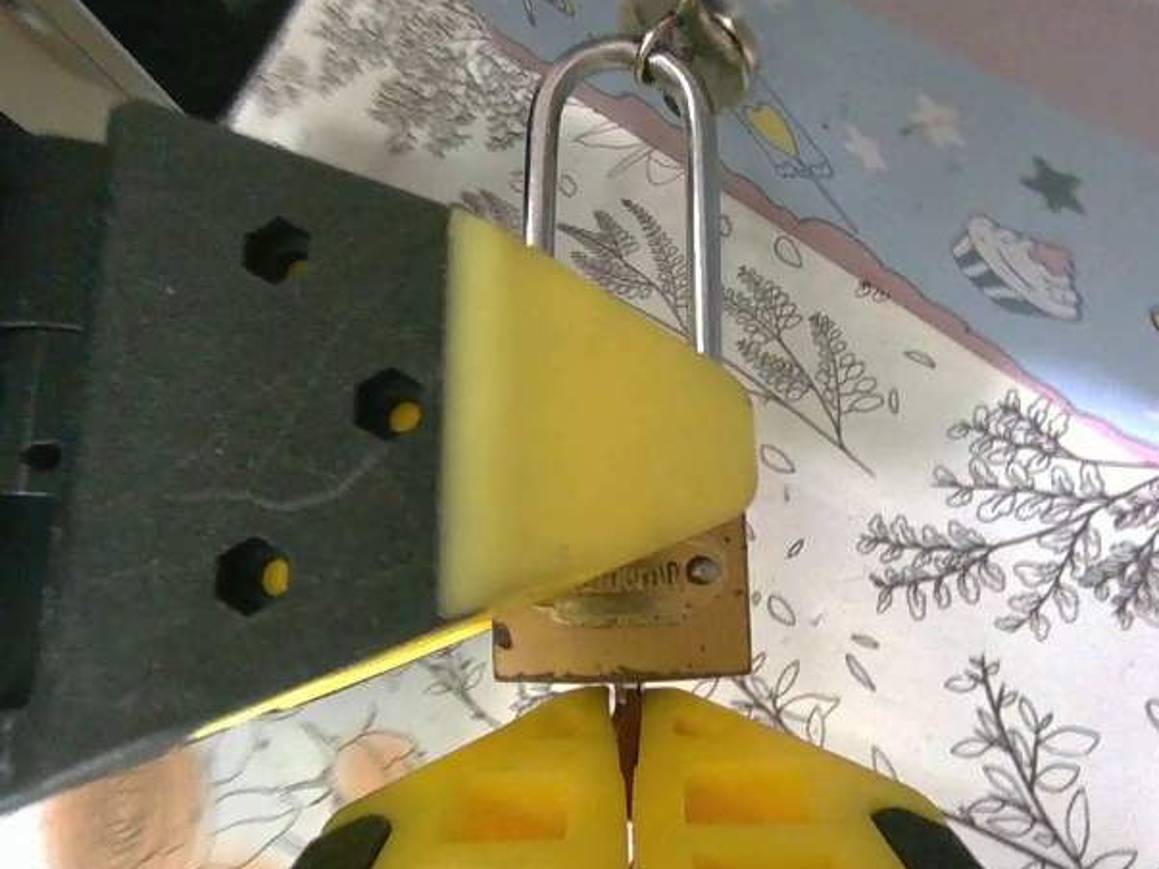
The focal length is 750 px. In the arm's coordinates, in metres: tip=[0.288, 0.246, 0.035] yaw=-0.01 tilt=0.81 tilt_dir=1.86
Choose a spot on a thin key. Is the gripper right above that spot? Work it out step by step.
Thin key: pixel (625, 704)
Where the gripper would land: (675, 722)
Gap right in the image: about 0.003 m
Gap up in the image: about 0.003 m
Image right, in the arm's axes = (cos(yaw), sin(yaw)) = (cos(-0.01), sin(-0.01)) = (1.000, -0.010)
Image up, in the arm's axes = (-sin(yaw), cos(yaw)) = (0.010, 1.000)
Move = gap right * image right + gap up * image up = 0.003 * (1.000, -0.010) + 0.003 * (0.010, 1.000) = (0.003, 0.003) m
New position = tip + move = (0.288, 0.246) + (0.003, 0.003) = (0.291, 0.249) m
Length of the move = sqrt(0.003^2 + 0.003^2) = 0.004 m
Lined up (within 0.02 m)? 0.004 < 0.02, so yes
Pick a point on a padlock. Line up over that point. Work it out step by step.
Padlock: pixel (625, 635)
Where the gripper would land: (675, 722)
Gap right in the image: about 0.004 m
Gap up in the image: about 0.010 m
Image right, in the arm's axes = (cos(yaw), sin(yaw)) = (cos(-0.01), sin(-0.01)) = (1.000, -0.010)
Image up, in the arm's axes = (-sin(yaw), cos(yaw)) = (0.010, 1.000)
Move = gap right * image right + gap up * image up = 0.004 * (1.000, -0.010) + 0.010 * (0.010, 1.000) = (0.004, 0.010) m
New position = tip + move = (0.288, 0.246) + (0.004, 0.010) = (0.292, 0.256) m
Length of the move = sqrt(0.004^2 + 0.010^2) = 0.011 m
Lined up already (within 0.02 m)? 0.011 < 0.02, so yes
